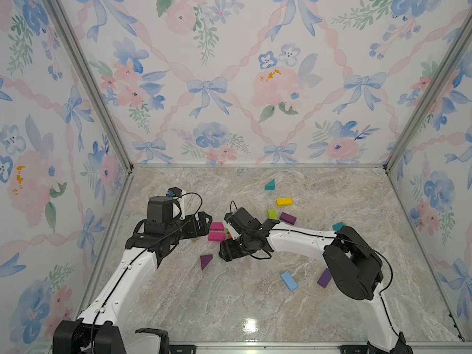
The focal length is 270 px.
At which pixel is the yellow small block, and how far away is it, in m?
(281, 202), 1.098 m
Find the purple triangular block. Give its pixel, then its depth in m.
(204, 259), 0.942 m
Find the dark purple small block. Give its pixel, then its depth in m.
(291, 219), 1.058 m
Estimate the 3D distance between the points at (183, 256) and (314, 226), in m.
0.499
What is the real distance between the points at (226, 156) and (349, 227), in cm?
76.1
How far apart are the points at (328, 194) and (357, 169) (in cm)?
21.2
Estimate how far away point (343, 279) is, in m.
0.550
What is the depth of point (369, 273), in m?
0.553
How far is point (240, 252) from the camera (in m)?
0.848
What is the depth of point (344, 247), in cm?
60.1
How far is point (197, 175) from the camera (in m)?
1.202
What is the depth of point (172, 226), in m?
0.709
